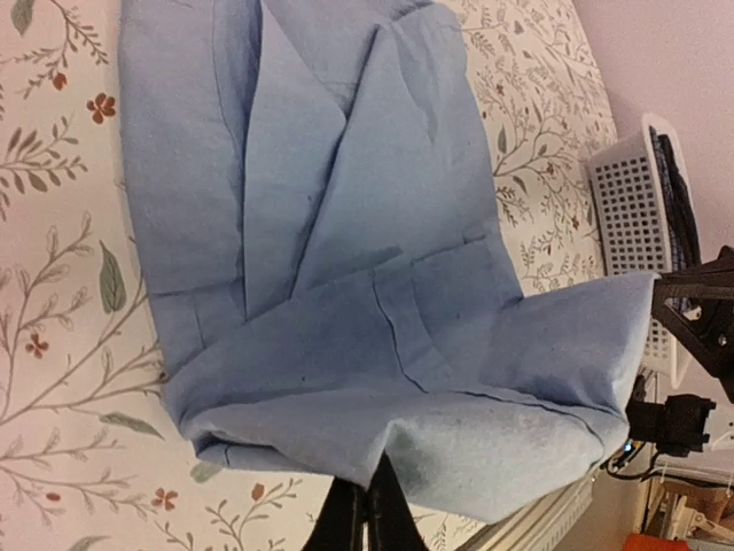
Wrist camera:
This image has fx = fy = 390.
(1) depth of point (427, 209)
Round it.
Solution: 26 centimetres
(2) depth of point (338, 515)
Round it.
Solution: 6 centimetres
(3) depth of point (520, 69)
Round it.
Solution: 38 centimetres
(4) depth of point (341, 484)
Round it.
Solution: 8 centimetres
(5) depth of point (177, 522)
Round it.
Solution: 17 centimetres
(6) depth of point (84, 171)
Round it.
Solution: 16 centimetres
